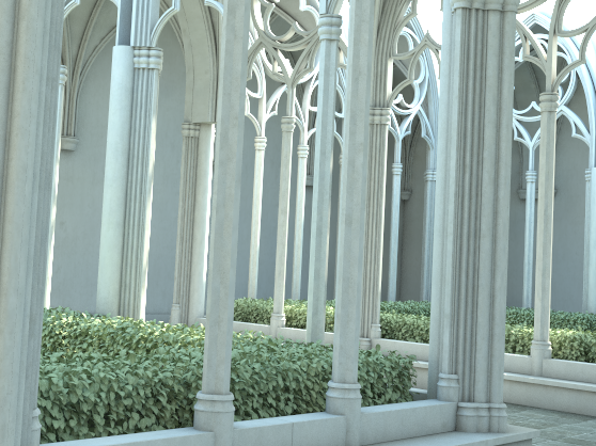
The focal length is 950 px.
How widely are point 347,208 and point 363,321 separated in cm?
775

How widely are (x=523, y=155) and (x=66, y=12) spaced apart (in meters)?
17.2

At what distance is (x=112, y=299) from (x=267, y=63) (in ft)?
28.9

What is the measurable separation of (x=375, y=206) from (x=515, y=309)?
26.1ft

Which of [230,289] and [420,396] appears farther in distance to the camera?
[420,396]

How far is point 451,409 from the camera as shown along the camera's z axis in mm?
7710

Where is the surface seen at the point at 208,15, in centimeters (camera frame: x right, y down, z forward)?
(-158, -368, 1662)

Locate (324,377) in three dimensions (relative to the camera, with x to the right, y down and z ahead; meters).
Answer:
(0.21, 1.26, 7.84)

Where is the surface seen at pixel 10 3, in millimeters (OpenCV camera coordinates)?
(-1385, -1057, 4452)

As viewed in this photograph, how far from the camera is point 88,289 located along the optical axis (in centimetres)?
2043

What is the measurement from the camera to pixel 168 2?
1720 cm

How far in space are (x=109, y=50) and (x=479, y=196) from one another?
47.7ft

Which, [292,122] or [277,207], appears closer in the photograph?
[292,122]

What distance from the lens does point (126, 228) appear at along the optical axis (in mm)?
10898

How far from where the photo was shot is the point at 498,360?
7.84 meters

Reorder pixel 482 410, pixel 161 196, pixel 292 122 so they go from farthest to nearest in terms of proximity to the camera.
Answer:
1. pixel 161 196
2. pixel 292 122
3. pixel 482 410

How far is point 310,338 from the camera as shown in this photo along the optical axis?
9081mm

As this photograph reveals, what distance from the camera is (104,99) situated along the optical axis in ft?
67.8

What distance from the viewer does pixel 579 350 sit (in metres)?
12.7

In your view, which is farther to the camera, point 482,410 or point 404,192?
point 404,192

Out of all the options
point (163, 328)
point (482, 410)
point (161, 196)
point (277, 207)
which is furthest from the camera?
point (277, 207)

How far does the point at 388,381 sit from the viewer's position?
7.78 m

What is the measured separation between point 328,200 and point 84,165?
40.2 ft
